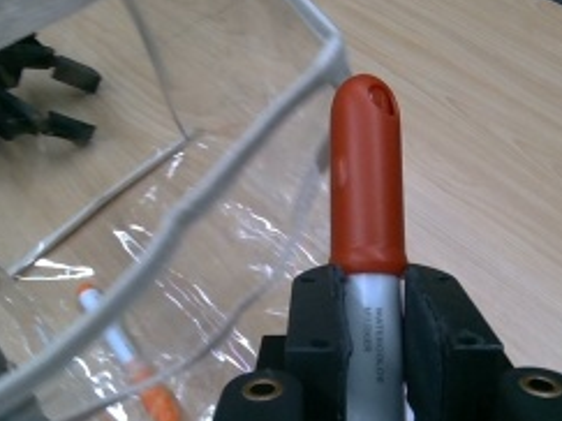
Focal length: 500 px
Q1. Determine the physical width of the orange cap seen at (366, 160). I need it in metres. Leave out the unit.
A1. 0.017

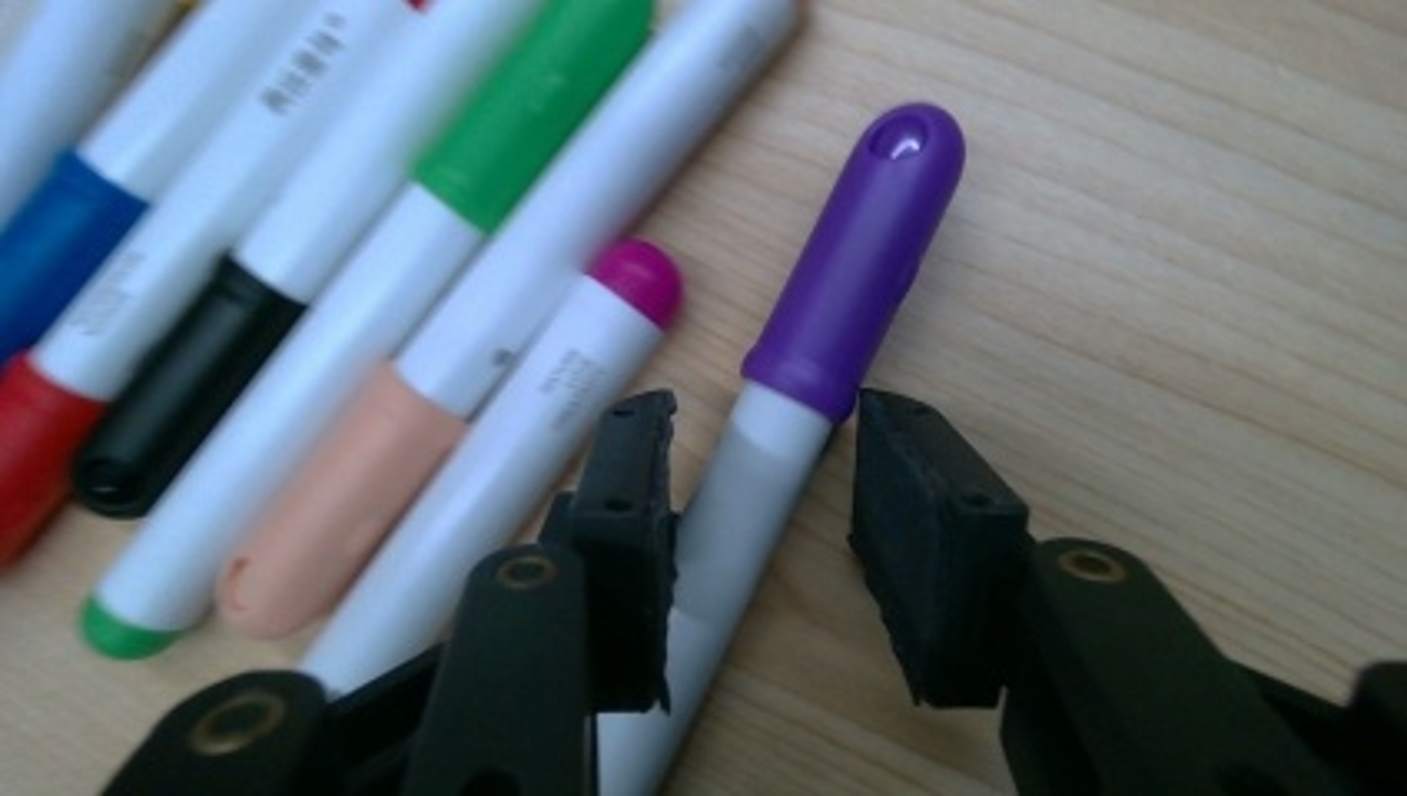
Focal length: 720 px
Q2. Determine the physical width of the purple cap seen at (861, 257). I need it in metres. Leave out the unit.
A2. 0.015

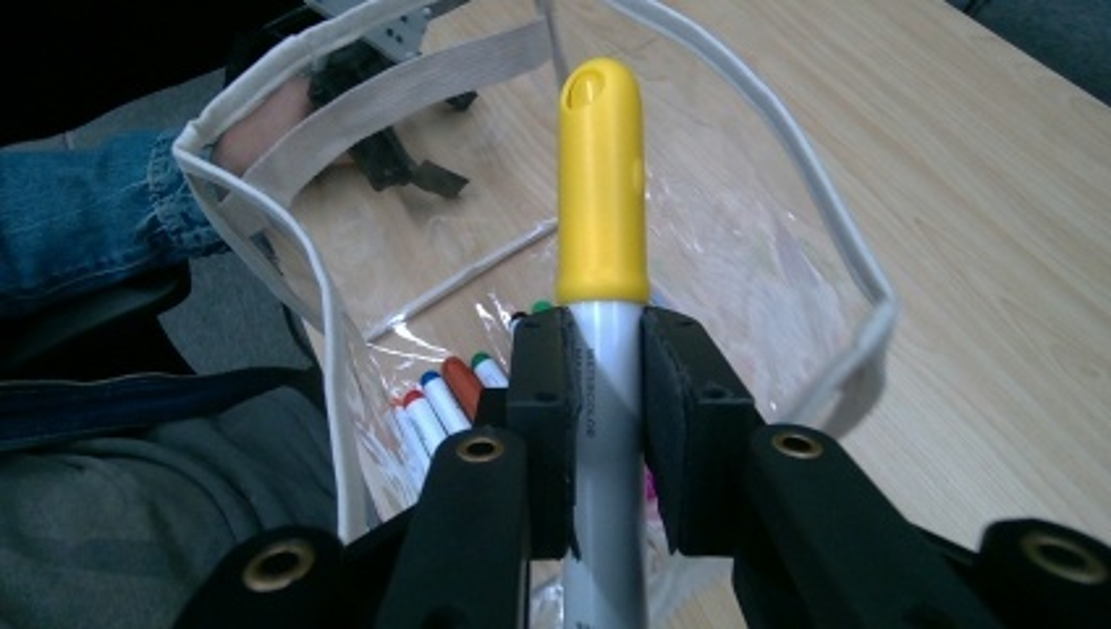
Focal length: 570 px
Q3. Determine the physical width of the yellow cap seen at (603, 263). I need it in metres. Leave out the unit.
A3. 0.019

